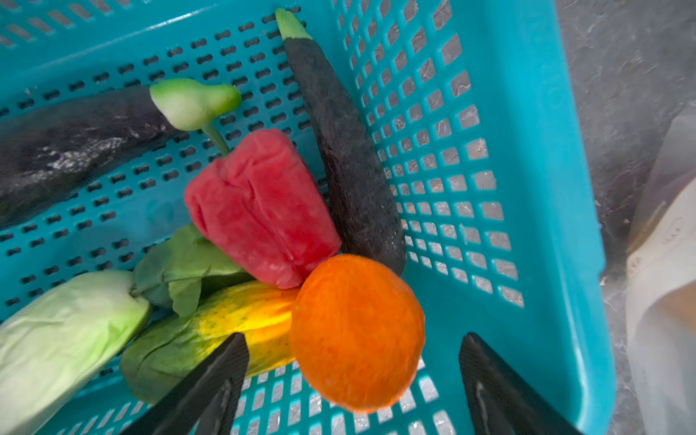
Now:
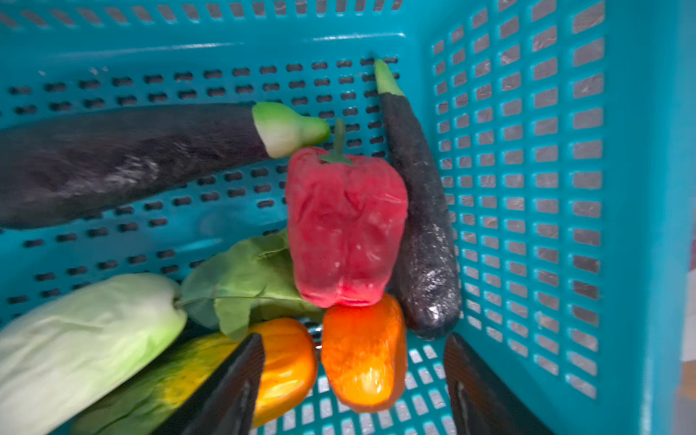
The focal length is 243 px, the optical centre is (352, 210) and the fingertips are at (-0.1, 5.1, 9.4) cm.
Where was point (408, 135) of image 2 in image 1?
[311, 73]
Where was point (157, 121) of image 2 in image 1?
[56, 113]
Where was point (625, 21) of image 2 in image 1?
out of view
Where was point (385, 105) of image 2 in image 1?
[288, 52]
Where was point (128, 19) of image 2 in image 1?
[32, 33]
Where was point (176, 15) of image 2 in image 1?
[71, 18]
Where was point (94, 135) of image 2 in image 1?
[7, 137]
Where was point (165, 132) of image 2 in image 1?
[65, 121]
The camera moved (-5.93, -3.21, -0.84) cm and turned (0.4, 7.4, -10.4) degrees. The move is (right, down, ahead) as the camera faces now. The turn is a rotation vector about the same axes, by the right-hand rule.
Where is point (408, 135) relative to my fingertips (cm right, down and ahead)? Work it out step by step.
Same point in image 1: (311, 73)
Lens distortion: small
Without the rotation = (311, 73) rotated by (-0.4, -7.4, 10.4) degrees = (304, 64)
Shift in x = 304 - 408 = -104 px
Pixels from centre = 304 - 352 = -48 px
Depth = (focal length · move right - pixels from centre · move ahead) / shift = (243 · (-5.93) - (-48) · (-0.84)) / (-104) = (-1440.99 - 40.32) / (-104) = -1481.31 / (-104) = 14.2 cm
Right of the camera ≈ 3.3 cm
Down from the camera ≈ -4.1 cm
From the fingertips = (right, down, depth) - fingertips = (3.3, -4.1, 14.2) - (-0.1, 5.1, 9.4) = (3.4, -9.2, 4.8) cm
Between the fingers? no
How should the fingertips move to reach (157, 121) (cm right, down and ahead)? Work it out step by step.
Same point in image 1: (56, 113)
Lens distortion: small
Without the rotation = (56, 113) rotated by (-0.4, -7.4, 10.4) degrees = (-7, 32)
Shift in x = -7 - 157 = -164 px
Pixels from centre = -7 - 352 = -359 px
Depth = (focal length · move right - pixels from centre · move ahead) / shift = (243 · (-5.93) - (-359) · (-0.84)) / (-164) = (-1440.99 - 301.56) / (-164) = -1742.55 / (-164) = 10.6 cm
Right of the camera ≈ -8.5 cm
Down from the camera ≈ -3.6 cm
From the fingertips = (right, down, depth) - fingertips = (-8.5, -3.6, 10.6) - (-0.1, 5.1, 9.4) = (-8.4, -8.7, 1.2) cm
Between the fingers? no
